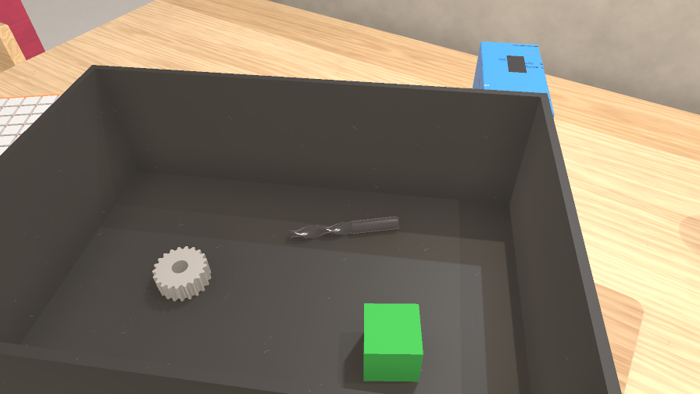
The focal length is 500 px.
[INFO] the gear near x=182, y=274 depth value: 15.5in
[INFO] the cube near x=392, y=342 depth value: 12.7in
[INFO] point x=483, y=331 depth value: 14.6in
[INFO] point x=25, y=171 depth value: 14.2in
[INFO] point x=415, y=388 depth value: 13.4in
